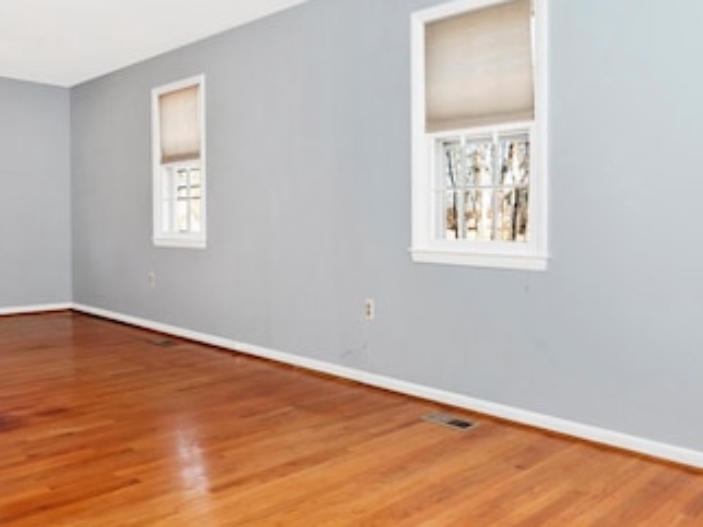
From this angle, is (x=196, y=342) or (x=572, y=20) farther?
(x=196, y=342)

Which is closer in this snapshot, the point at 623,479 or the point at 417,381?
the point at 623,479

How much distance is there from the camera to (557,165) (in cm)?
300

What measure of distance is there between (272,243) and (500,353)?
2.06 meters

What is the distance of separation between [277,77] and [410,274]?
1.88m

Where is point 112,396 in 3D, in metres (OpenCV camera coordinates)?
(-1.37, 0.77, 3.93)

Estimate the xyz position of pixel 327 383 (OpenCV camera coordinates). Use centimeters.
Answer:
(-13, 76, 416)

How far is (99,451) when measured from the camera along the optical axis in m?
3.02

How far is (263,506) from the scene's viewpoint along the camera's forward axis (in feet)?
7.91

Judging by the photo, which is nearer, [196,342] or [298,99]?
[298,99]

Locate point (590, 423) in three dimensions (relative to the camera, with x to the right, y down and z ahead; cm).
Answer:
(113, 74, 295)

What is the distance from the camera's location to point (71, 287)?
24.8 feet

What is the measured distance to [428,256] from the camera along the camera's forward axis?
366 cm

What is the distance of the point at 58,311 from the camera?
24.3 feet

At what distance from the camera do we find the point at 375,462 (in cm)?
281

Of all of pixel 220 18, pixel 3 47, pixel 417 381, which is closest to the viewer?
pixel 417 381

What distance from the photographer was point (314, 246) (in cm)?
440

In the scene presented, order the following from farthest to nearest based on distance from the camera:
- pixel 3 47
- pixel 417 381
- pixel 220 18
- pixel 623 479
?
pixel 3 47 > pixel 220 18 > pixel 417 381 > pixel 623 479

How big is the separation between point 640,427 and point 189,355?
133 inches

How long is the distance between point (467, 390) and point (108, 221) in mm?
4690

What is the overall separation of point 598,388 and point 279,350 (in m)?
2.47

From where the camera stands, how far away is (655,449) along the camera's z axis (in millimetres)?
2728

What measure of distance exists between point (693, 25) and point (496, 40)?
3.42 ft
